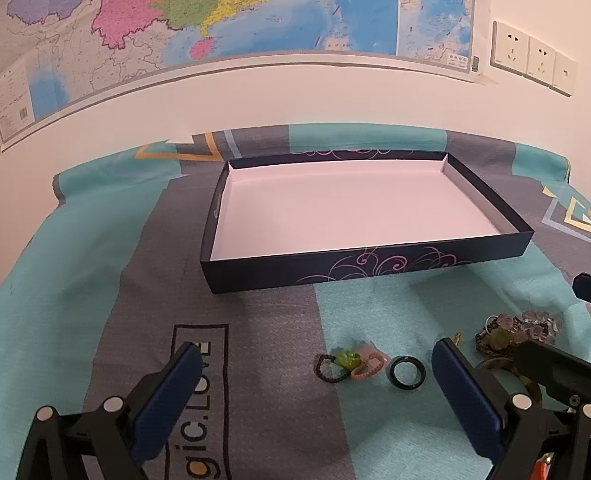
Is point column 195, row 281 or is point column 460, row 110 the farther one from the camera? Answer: Point column 460, row 110
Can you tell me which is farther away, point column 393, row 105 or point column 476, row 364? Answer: Point column 393, row 105
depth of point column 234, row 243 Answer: 250 mm
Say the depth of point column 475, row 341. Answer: 158 mm
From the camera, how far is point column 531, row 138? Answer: 404 mm
